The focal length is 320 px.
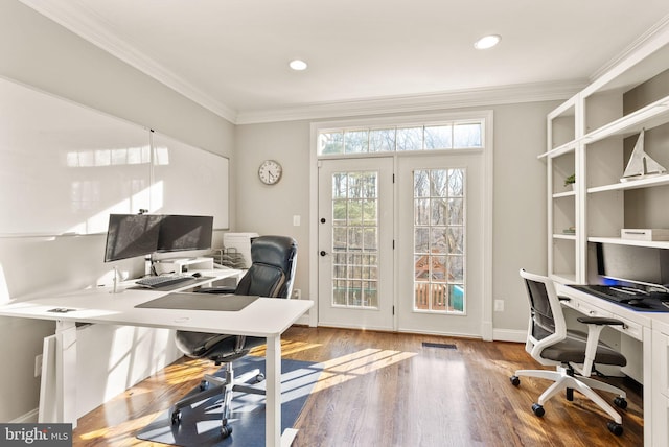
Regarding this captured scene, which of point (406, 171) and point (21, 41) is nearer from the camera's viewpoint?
point (21, 41)

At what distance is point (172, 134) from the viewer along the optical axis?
9.89 feet

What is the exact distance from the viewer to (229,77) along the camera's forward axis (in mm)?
3049

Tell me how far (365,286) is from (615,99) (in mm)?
2817

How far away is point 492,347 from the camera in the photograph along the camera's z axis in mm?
3193

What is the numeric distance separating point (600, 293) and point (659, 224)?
0.75 meters

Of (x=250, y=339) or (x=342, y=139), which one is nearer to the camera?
(x=250, y=339)

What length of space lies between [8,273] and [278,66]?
2.38 m

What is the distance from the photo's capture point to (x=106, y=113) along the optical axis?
2.32m

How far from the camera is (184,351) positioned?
6.30 ft

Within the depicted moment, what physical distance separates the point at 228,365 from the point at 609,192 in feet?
10.5

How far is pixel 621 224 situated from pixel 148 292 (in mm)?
3627

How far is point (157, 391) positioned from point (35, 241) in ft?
4.35

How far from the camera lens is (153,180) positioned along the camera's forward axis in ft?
8.98

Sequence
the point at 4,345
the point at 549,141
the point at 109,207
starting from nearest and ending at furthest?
the point at 4,345 → the point at 109,207 → the point at 549,141

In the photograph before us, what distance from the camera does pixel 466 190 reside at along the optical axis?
11.2 feet

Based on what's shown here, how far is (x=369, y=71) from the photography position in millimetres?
2912

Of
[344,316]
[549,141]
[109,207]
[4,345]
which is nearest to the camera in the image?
[4,345]

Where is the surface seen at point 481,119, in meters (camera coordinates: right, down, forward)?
(1.57, -1.11, 3.39)

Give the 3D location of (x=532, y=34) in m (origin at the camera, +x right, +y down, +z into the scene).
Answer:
(1.46, -1.39, 2.33)

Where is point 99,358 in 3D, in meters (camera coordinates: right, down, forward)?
(-1.59, 0.92, 2.14)

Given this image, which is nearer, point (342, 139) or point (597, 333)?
point (597, 333)

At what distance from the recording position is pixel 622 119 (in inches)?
84.1
